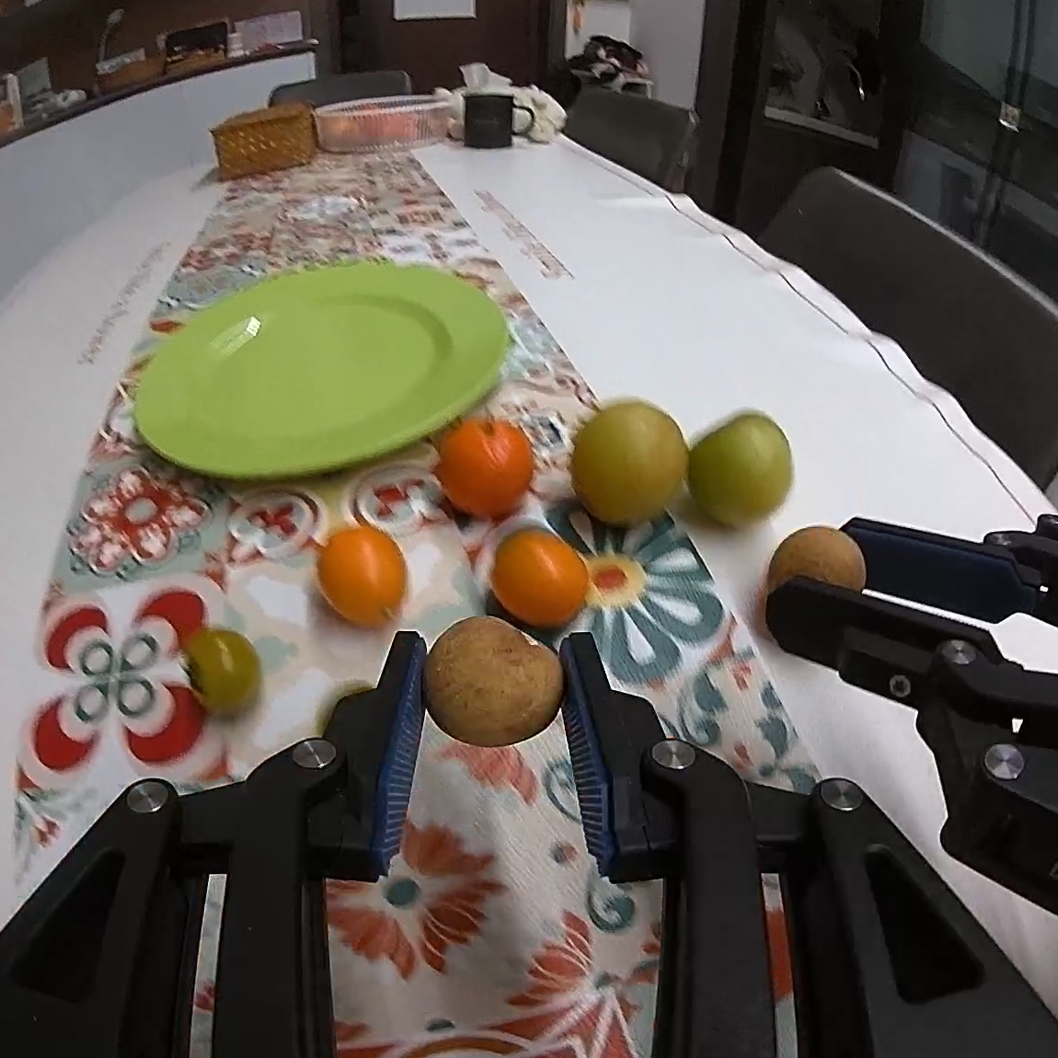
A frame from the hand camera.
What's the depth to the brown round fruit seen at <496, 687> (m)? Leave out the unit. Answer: 0.104
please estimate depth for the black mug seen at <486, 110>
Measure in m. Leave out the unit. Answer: 0.753
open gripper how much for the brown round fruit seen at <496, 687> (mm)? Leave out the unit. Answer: 28
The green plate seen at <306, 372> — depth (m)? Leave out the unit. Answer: 0.307
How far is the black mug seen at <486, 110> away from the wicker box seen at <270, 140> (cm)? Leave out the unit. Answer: 34.9
